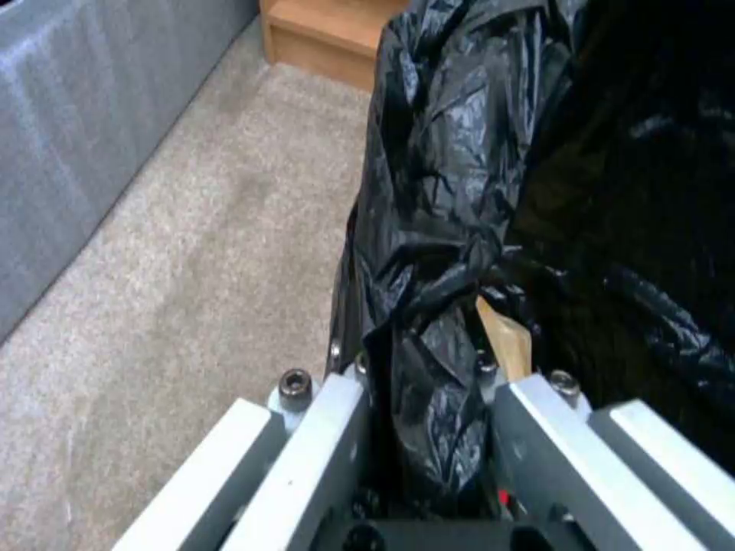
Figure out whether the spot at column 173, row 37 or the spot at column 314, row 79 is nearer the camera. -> spot at column 173, row 37
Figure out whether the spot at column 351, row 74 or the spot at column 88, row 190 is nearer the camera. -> spot at column 88, row 190
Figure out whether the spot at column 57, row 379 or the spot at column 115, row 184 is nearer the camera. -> spot at column 57, row 379
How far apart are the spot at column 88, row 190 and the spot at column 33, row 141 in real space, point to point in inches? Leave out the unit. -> 3.0
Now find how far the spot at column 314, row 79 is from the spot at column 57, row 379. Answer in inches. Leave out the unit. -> 18.4
